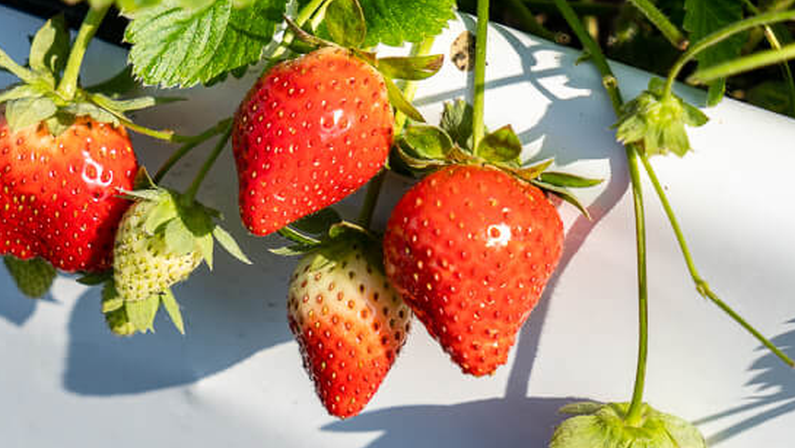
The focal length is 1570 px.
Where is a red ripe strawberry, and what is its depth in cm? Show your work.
Pixel: (473, 259)
Edge pixels: (471, 165), (474, 375)
Size in pixels = √((474 − 471)² + (375 − 165)²) = 210 px
True size ≈ 3.9 cm
Distance = focal length × true size ÷ size in pixels = 1570 × 3.9 ÷ 210 = 29.2 cm
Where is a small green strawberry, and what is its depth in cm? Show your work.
Pixel: (346, 317)
Edge pixels: (339, 225), (352, 415)
Size in pixels = √((352 − 339)² + (415 − 225)²) = 190 px
True size ≈ 3.7 cm
Distance = focal length × true size ÷ size in pixels = 1570 × 3.7 ÷ 190 = 30.6 cm
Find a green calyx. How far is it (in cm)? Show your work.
Pixel: (485, 153)
Edge pixels: (401, 130), (600, 183)
Size in pixels = √((600 − 401)² + (183 − 130)²) = 206 px
True size ≈ 3.9 cm
Distance = focal length × true size ÷ size in pixels = 1570 × 3.9 ÷ 206 = 29.7 cm
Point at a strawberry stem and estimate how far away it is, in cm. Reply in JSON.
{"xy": [646, 162], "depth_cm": 29.4}
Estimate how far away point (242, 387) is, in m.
0.37
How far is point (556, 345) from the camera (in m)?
0.33
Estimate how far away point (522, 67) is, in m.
0.31
